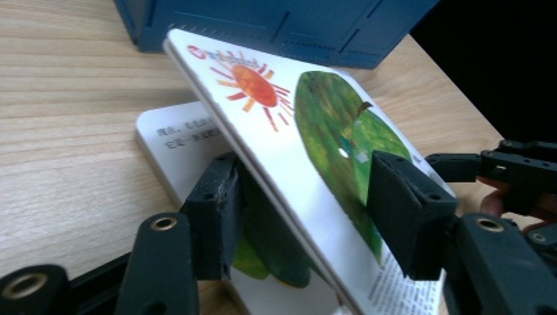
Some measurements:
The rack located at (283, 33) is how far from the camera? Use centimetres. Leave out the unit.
19.8
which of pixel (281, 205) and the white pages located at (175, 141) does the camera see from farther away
white pages located at (175, 141)
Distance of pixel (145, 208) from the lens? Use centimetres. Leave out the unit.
11.1
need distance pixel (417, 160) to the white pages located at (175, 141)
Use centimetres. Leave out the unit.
16.0
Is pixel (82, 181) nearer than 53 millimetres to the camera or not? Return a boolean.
False
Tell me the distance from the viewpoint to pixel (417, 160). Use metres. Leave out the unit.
0.199
